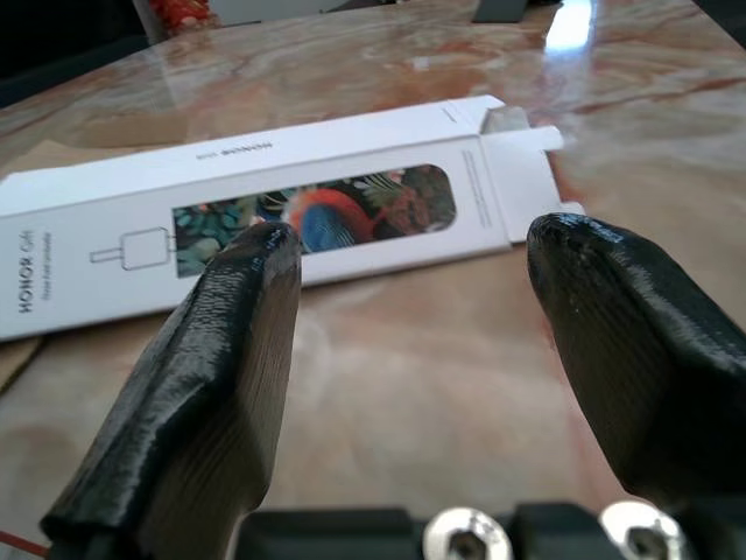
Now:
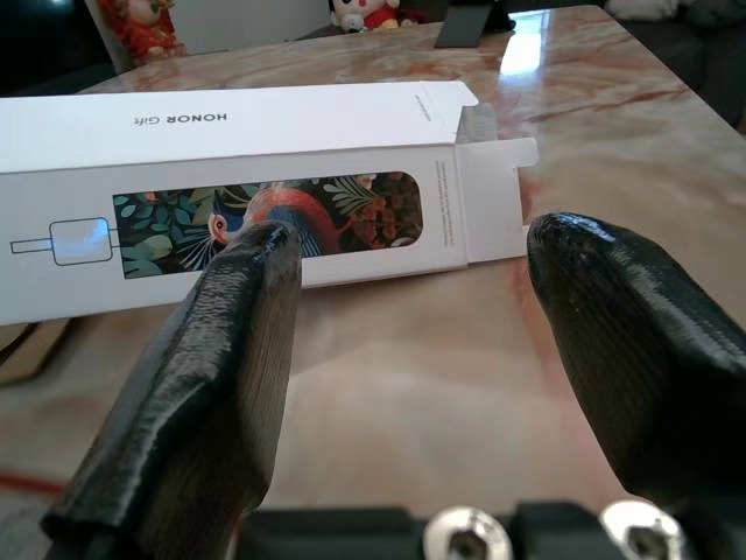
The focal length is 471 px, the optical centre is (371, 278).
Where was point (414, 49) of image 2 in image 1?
[449, 24]
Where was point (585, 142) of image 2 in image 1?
[639, 141]
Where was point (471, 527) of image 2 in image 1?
on the gripper
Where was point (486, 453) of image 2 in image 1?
out of view
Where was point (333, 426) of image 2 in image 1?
hidden
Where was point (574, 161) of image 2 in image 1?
[624, 164]
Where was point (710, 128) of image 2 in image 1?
out of view
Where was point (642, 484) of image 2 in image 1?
on the gripper
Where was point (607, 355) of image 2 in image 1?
on the gripper
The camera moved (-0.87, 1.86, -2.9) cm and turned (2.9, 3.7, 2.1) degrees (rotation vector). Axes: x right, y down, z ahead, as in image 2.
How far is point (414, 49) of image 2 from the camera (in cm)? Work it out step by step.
In image 1: (449, 24)
Lens distortion: small
With the camera's turn undone = (449, 24) rotated by (-2.9, -3.7, -2.1) degrees = (408, 54)
Shift in x = 408 - 414 = -6 px, too small to triangulate
Depth by eye: about 59.0 cm
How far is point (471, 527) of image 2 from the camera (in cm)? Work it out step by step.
In image 1: it moves with the camera, so can't triangulate
Depth by eye: about 5.6 cm
